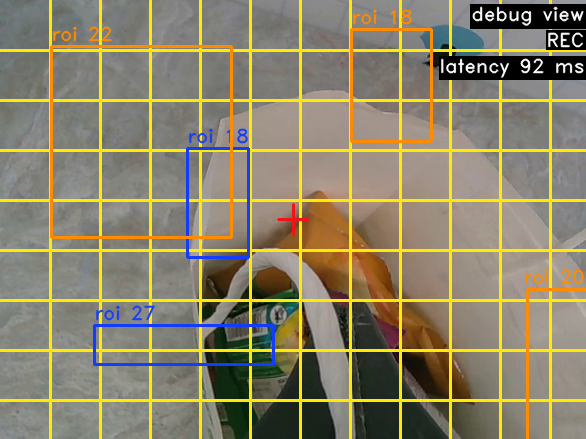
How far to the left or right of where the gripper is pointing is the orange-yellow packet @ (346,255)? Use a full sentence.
Lining my fingers up with the orange-yellow packet @ (346,255) takes a sideways move of 0.3 cm to the right.

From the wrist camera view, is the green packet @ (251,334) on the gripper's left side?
yep

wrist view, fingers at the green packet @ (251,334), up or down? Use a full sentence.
To be aimed dead at the green packet @ (251,334), I should move in my camera view down.

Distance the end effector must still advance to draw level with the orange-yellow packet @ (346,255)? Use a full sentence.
The fingertips would draw level with the orange-yellow packet @ (346,255) after a forward move of 15.3 cm.

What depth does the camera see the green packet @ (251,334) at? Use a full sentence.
Looking through the camera, the green packet @ (251,334) is about 26.5 cm away.

